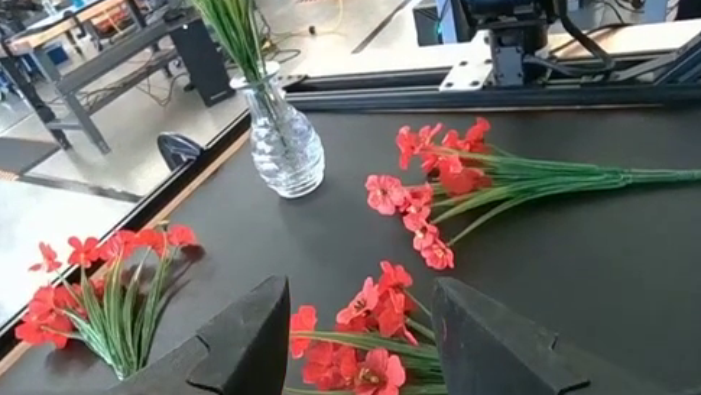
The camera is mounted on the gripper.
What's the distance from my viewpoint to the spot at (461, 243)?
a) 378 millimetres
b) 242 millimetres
a) 378 millimetres
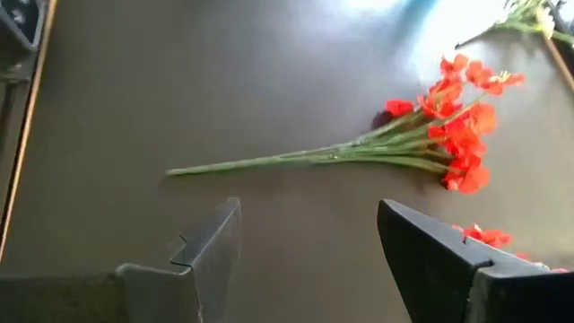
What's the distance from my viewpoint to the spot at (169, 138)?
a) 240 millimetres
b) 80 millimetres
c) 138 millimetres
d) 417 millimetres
a) 240 millimetres
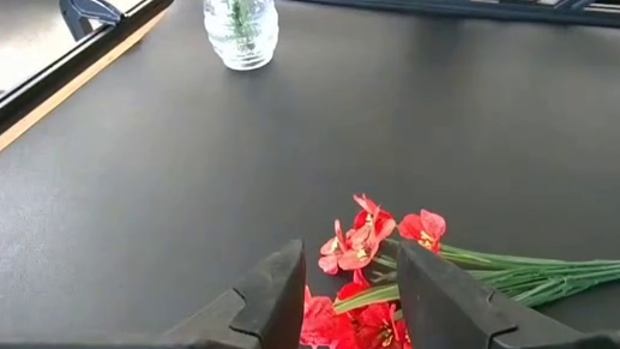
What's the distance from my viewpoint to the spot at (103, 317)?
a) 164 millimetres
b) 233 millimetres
b) 233 millimetres
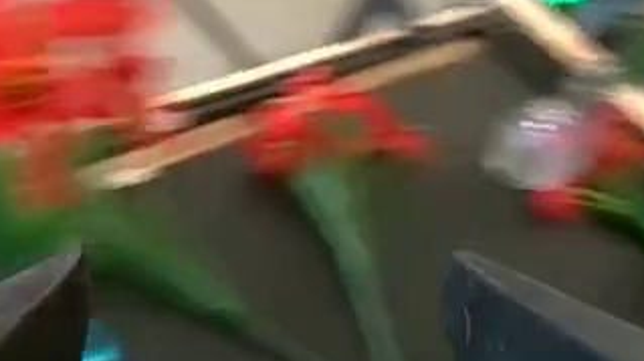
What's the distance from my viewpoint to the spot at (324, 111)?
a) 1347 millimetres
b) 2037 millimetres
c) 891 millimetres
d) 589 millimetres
d) 589 millimetres
